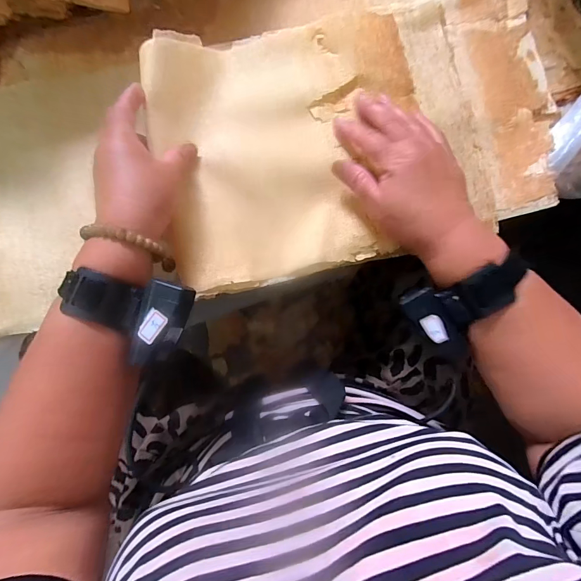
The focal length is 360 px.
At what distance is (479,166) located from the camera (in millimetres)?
389

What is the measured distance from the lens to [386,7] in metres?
0.402

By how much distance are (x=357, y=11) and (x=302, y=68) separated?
0.078 meters

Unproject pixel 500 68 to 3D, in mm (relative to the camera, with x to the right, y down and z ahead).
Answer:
(226, -239, 393)

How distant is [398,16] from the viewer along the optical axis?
0.399m

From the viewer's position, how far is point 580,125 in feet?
1.215

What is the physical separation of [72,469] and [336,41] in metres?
0.454

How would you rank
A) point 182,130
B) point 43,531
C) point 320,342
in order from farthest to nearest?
1. point 320,342
2. point 182,130
3. point 43,531

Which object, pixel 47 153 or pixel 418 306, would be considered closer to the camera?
pixel 418 306

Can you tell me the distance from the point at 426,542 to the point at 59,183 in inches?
17.57

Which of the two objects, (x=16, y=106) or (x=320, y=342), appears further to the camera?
(x=320, y=342)

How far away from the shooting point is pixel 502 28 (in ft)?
1.320

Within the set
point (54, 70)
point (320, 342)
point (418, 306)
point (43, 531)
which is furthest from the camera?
point (320, 342)

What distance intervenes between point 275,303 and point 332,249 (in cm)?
51.3

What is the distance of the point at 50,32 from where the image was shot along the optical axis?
1.329ft

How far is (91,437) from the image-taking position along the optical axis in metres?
0.256

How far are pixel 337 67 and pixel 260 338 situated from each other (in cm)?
60.8

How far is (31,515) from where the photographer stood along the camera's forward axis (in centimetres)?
22.3

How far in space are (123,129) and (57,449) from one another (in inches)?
10.02

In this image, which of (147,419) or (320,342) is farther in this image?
(320,342)

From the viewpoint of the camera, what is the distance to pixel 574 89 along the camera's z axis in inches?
15.62

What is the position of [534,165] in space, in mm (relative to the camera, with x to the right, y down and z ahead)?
(254, -130, 379)

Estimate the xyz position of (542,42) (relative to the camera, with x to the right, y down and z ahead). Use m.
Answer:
(0.284, -0.279, 0.413)
